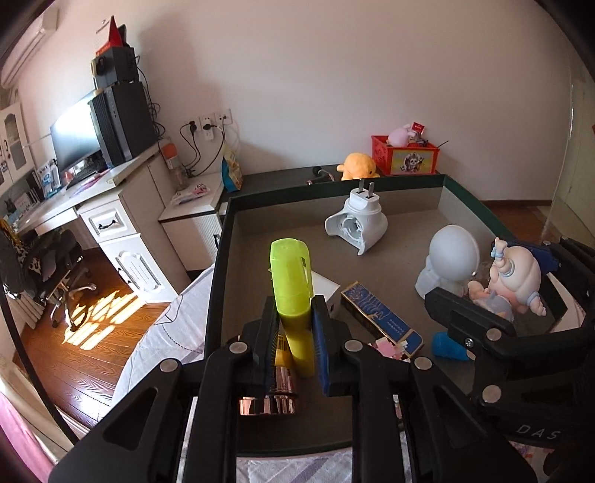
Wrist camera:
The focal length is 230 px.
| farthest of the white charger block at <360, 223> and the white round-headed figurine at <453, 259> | white charger block |
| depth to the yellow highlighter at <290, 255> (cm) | 10 |
